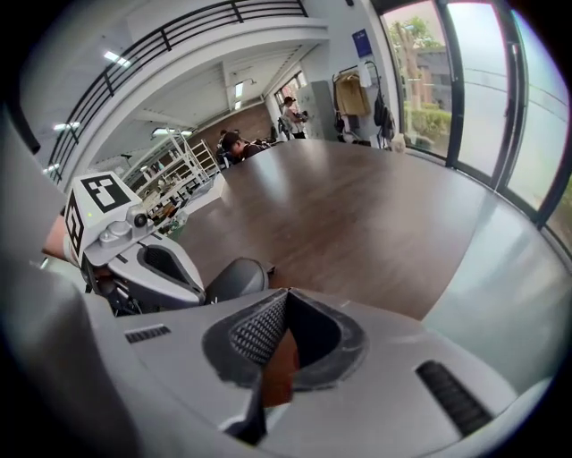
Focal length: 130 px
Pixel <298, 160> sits 56.0 centimeters from the camera.
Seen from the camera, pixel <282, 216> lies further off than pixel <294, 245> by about 6.9 centimeters.
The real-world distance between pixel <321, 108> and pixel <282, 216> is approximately 341.1 centimeters.
